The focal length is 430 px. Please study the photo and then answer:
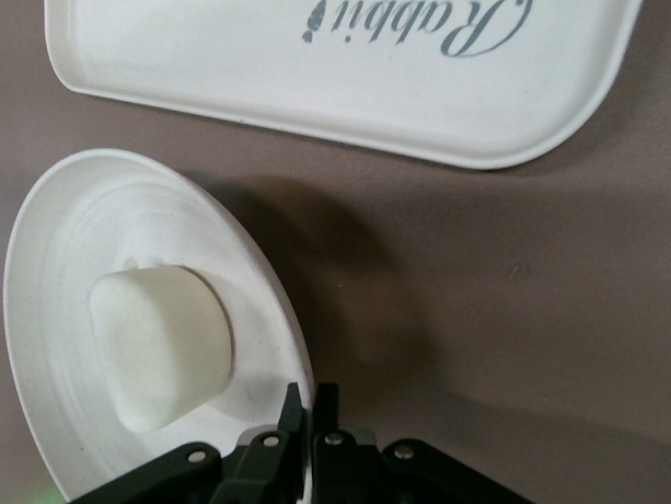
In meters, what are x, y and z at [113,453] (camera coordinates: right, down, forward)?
(-0.119, 0.107, 0.225)

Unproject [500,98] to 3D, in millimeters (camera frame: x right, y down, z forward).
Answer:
(55, -51, 140)

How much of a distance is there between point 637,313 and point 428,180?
81 millimetres

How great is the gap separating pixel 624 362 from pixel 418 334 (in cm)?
7.0

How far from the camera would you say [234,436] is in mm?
188

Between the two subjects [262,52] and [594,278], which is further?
[262,52]

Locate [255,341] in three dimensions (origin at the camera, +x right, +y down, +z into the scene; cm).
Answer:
(-3.3, 3.6, 17.4)

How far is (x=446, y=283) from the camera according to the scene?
6.36 inches

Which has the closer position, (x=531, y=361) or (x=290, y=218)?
(x=531, y=361)

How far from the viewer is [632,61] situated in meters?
0.12

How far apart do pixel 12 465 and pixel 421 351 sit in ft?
1.43

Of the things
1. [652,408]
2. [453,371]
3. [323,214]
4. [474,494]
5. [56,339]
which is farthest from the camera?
[56,339]

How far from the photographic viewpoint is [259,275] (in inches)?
5.40

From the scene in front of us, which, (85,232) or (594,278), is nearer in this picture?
(594,278)

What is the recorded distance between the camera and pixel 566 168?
0.14 meters

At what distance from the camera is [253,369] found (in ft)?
0.58

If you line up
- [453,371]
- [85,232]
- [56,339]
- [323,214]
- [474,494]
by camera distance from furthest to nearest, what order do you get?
1. [56,339]
2. [85,232]
3. [323,214]
4. [453,371]
5. [474,494]

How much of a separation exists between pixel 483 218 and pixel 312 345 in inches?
3.79

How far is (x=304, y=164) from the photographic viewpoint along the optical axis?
187mm

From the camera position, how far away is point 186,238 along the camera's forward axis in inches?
7.21

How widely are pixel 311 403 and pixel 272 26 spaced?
0.16 meters

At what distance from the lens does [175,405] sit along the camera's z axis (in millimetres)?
160

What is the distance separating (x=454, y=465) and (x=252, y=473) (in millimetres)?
49
